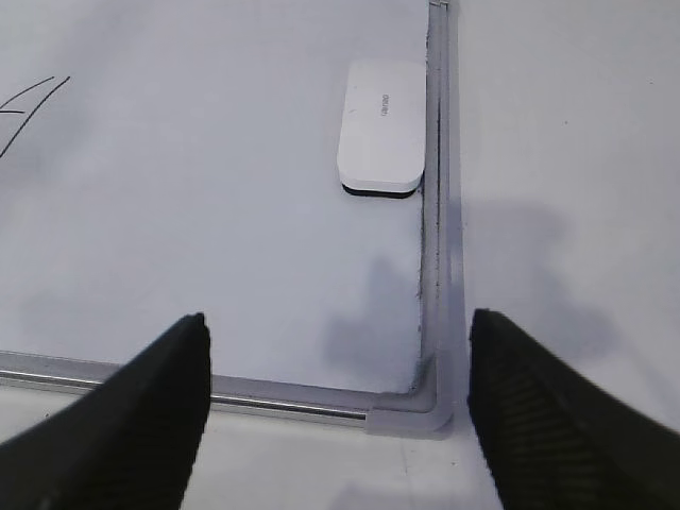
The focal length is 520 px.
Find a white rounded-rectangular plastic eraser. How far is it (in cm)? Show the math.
Location: (380, 151)
Edge pixels: (342, 124), (424, 128)
Apparent span = √((424 − 342)² + (128 − 124)²) = 82 px
True span ≈ 6.1 cm
Depth = focal length × true span / apparent span = 520 × 6.1 / 82 = 38.7 cm
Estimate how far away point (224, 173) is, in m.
0.398
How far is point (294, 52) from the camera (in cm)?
47.9
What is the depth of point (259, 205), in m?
0.380
